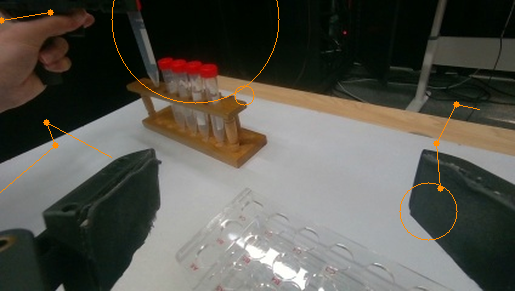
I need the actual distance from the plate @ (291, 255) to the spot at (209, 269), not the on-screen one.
~5.4 cm
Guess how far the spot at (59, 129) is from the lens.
~90.9 cm
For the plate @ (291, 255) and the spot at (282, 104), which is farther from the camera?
the spot at (282, 104)
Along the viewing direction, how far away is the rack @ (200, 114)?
~36.8 cm
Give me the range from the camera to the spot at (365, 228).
~25.8 cm
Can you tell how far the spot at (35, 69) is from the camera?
~30.4 cm
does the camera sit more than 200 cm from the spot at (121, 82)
no
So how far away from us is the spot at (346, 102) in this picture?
~50.5 cm
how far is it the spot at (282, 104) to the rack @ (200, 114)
~17.9 cm
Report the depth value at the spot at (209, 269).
~17.0 cm
